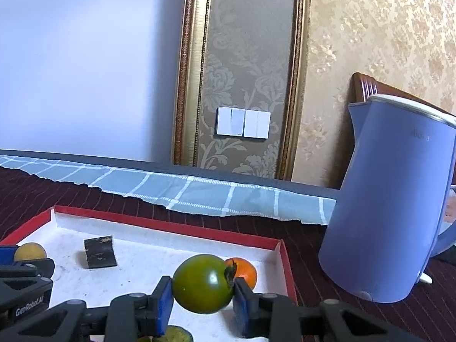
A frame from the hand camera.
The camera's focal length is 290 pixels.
Query: If this photo were printed on thin paper and held up to a light, would the green tomato at x=203, y=288 look to the right or left of the blue electric kettle when seen from the back?
Result: right
Query: Drawing a vertical line through the green tomato at x=203, y=288, how many of the blue electric kettle and the green tomato at x=203, y=288 lie strictly to its left in the picture: none or one?
Result: none
Query: For a loop over y counting up from 0 in top-left-origin pixel coordinates, which is reached first, the blue electric kettle or the green tomato at x=203, y=288?
Result: the blue electric kettle
Query: Suppose a cable pulls the green tomato at x=203, y=288 and the blue electric kettle toward the lens at the same speed. Does the green tomato at x=203, y=288 arrive first?
Result: yes
